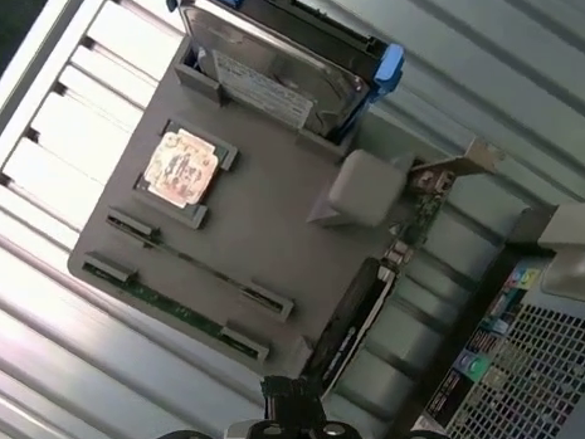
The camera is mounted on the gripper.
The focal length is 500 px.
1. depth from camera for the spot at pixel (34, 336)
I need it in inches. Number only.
14
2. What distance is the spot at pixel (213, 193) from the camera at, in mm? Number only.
357
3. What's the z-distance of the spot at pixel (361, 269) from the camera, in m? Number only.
0.33
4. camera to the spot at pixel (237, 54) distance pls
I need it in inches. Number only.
10
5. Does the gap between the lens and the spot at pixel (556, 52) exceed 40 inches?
No
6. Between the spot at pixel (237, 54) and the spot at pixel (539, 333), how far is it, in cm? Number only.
23
